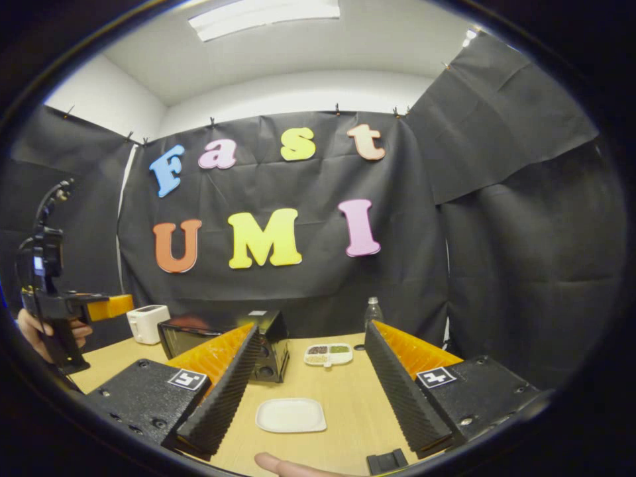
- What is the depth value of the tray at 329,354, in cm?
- 60.2 centimeters
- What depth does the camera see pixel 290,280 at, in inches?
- 37.7 inches
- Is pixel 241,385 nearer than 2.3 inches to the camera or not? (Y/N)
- N
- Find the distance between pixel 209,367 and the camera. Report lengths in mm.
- 79 millimeters
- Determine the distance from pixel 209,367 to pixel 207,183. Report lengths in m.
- 1.154 meters
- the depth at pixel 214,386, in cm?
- 6.4 centimeters
